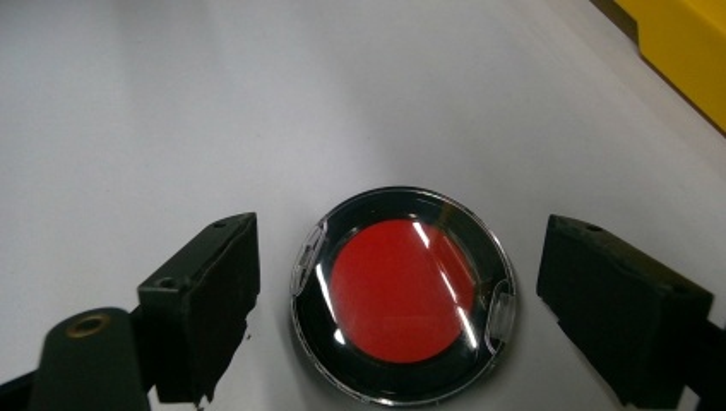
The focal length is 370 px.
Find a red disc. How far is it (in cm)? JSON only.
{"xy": [401, 285], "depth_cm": 10.4}
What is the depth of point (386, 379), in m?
0.095
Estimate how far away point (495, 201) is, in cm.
12.2
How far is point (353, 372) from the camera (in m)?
0.096
